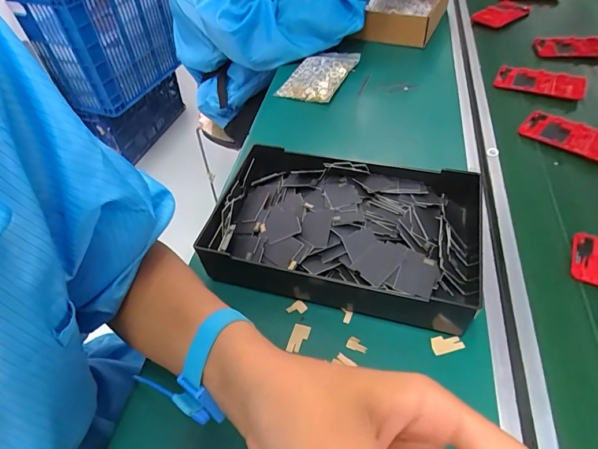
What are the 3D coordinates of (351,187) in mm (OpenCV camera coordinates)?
(55, -39, 401)

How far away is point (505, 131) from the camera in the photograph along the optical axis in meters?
0.69

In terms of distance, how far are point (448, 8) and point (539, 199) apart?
507mm

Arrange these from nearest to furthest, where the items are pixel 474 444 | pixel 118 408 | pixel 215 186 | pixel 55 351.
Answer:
pixel 474 444
pixel 55 351
pixel 118 408
pixel 215 186

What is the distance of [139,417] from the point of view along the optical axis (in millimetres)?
317

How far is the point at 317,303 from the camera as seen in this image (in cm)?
37.0

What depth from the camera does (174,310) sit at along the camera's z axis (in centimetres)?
27.3

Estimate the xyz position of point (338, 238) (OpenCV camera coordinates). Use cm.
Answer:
(3.7, 1.3, 35.2)

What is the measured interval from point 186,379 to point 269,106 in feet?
2.26

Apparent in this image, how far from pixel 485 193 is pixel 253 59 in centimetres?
47.0

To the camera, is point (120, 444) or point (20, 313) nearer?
point (20, 313)

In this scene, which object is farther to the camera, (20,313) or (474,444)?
(20,313)

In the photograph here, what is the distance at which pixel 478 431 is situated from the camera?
0.17m

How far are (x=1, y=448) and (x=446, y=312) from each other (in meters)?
0.33

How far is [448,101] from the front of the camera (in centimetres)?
61.9

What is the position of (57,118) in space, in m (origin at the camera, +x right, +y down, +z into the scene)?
(-0.143, -0.062, 0.225)

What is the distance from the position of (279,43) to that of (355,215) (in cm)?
43.9

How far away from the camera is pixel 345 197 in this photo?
0.39m

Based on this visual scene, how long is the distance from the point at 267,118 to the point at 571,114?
566 mm

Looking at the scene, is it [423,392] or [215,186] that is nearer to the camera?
[423,392]

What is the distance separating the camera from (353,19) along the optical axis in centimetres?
63.6

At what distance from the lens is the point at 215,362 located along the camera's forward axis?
22.5 centimetres

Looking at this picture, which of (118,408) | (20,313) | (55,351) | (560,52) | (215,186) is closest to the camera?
(20,313)
